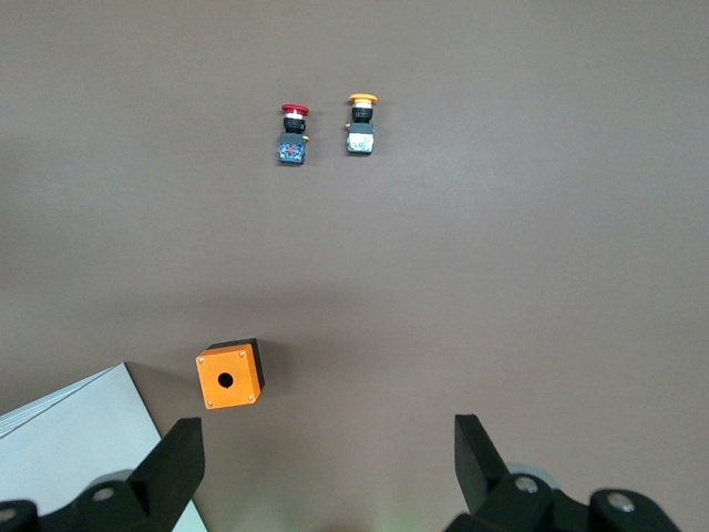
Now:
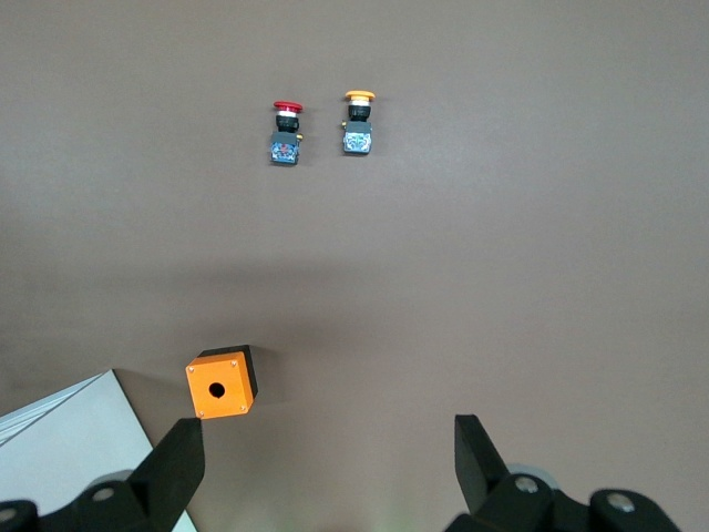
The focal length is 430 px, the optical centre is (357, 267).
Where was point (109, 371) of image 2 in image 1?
[120, 364]
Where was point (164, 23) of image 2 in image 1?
[179, 33]
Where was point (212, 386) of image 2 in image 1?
[221, 376]
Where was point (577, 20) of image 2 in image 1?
[568, 28]
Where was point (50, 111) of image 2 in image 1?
[70, 115]
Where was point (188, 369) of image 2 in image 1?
[198, 360]
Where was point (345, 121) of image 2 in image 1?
[348, 123]
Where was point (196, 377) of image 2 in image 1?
[206, 367]
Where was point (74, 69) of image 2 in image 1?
[94, 75]
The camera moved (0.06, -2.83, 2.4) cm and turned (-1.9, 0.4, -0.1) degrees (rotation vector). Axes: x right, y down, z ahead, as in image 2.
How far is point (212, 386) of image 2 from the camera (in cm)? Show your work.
In image 1: (221, 376)
Lens distortion: small
Without the rotation = (221, 376) rotated by (1.9, -0.4, 0.1) degrees = (219, 361)
Shift in y = 361 − 386 = -25 px
Pixels from centre = 361 − 267 = 94 px
Depth = (focal length × move down − pixels from centre × move ahead) ÷ shift = (430 × (-2.83) − 94 × 2.4) ÷ (-25) = (-1216.9 − 225.6) ÷ (-25) = -1442.5 ÷ (-25) = 57.7 cm
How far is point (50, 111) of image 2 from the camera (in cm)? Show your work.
In image 1: (70, 115)
Lens distortion: small
Without the rotation = (70, 115) rotated by (1.9, -0.4, 0.1) degrees = (62, 97)
Shift in y = 97 − 111 = -14 px
Pixels from centre = 97 − 267 = -170 px
Depth = (focal length × move down − pixels from centre × move ahead) ÷ shift = (430 × (-2.83) − (-170) × 2.4) ÷ (-14) = (-1216.9 − (-408)) ÷ (-14) = -808.9 ÷ (-14) = 57.8 cm
